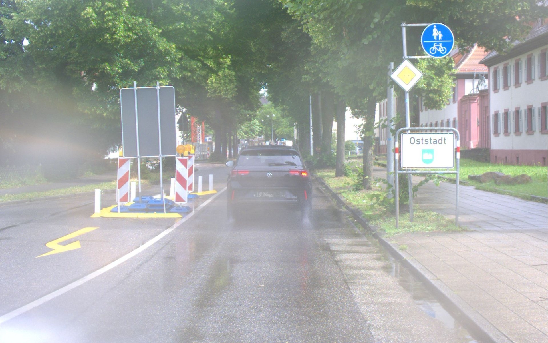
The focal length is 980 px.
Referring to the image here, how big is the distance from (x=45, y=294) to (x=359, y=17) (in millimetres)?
10010

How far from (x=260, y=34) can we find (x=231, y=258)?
35.3 meters

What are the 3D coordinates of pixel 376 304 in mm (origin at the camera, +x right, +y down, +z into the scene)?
(1035, 1349, 9740)

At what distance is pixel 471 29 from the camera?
58.2 ft

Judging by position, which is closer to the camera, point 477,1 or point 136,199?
point 477,1

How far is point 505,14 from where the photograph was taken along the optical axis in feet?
55.8

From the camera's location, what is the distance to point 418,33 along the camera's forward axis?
1824 centimetres

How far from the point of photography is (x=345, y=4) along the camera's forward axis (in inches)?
732

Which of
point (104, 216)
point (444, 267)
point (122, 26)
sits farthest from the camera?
point (122, 26)

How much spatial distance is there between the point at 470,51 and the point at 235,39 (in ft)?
125

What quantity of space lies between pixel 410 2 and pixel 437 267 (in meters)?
8.59

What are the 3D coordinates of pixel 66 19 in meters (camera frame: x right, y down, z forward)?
(-8.01, -5.72, 38.01)

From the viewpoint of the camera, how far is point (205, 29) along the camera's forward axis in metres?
40.1

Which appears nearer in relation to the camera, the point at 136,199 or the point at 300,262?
the point at 300,262

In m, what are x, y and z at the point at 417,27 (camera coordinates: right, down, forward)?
(2.76, -2.65, 18.56)

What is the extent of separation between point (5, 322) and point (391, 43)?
37.3 ft

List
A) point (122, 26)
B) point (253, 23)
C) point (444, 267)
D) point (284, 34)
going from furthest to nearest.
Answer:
point (284, 34)
point (253, 23)
point (122, 26)
point (444, 267)

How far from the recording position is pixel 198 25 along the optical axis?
40045 millimetres

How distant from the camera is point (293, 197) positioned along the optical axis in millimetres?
19099

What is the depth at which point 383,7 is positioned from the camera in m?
18.1

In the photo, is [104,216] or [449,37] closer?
[449,37]

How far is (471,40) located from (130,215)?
26.2 ft

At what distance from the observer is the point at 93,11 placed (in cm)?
4046
